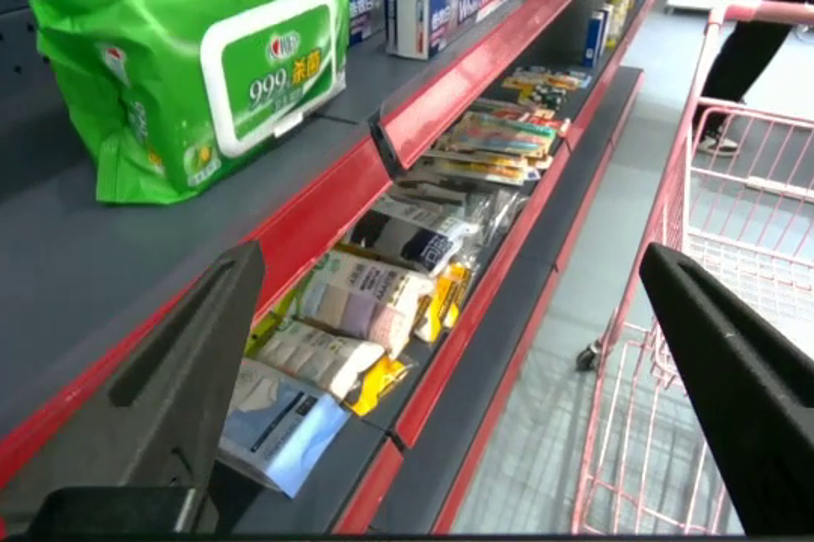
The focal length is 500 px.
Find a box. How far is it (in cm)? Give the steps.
Pixel: (287, 420)
Edge pixels: (252, 477), (299, 381)
Span in the image = sqrt((299 - 252)**2 + (477 - 381)**2) = 107 px
True span ~ 12.5 cm
Distance = focal length * true span / span in the image = 500 * 12.5 / 107 = 58.4 cm
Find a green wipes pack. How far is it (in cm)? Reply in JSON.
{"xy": [193, 77], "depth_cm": 25.7}
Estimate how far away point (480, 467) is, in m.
1.112
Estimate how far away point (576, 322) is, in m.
1.402
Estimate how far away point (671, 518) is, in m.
1.045
